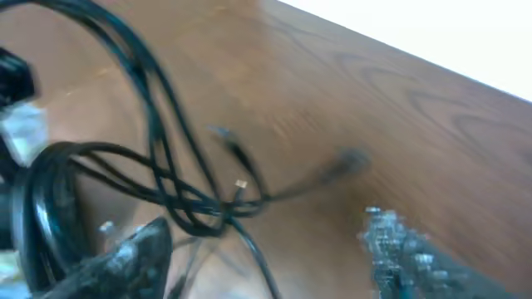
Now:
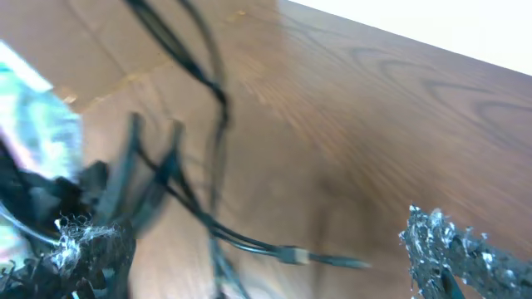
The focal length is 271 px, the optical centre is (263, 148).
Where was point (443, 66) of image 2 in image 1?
[425, 78]
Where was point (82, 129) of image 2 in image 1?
[46, 123]
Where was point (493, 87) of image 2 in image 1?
[472, 102]
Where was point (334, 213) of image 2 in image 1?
[319, 226]
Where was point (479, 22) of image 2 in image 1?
[461, 37]
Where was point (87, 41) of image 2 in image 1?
[52, 29]
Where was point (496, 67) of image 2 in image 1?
[475, 82]
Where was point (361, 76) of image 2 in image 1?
[345, 83]
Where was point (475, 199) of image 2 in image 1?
[455, 215]
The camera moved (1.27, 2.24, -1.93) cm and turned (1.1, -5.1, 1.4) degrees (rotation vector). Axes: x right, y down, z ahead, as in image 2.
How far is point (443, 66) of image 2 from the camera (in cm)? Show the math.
Same point in image 1: (425, 78)
Lens distortion: small
With the camera's turn undone = (425, 78) rotated by (-1.1, 5.1, -1.4) degrees = (457, 75)
Shift in x = 457 − 443 = 14 px
Pixels from centre = 457 − 263 = 194 px
Depth = (focal length × move right − pixels from centre × move ahead) / shift = (271 × 1.27 − 194 × (-1.93)) / 14 = (344.17 − (-374.42)) / 14 = 718.59 / 14 = 51.3 cm
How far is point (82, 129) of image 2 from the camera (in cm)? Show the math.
Same point in image 1: (46, 123)
Lens distortion: small
With the camera's turn undone = (46, 123) rotated by (-1.1, 5.1, -1.4) degrees = (83, 134)
Shift in y = 134 − 129 = 5 px, too small to triangulate
Estimated depth ≈ 81.6 cm
